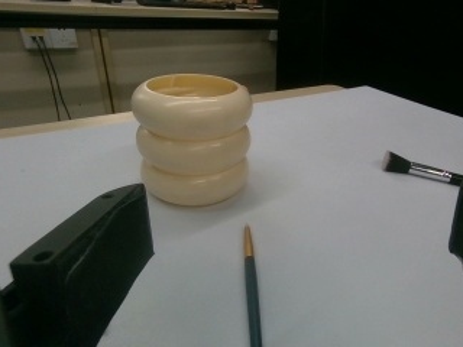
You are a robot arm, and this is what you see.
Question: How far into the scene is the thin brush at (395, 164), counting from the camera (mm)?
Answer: 364 mm

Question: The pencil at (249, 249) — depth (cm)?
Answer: 23.4 cm

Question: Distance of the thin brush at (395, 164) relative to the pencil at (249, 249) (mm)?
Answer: 219 mm

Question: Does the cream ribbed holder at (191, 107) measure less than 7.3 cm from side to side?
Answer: no

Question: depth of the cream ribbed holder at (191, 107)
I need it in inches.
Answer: 9.3 in

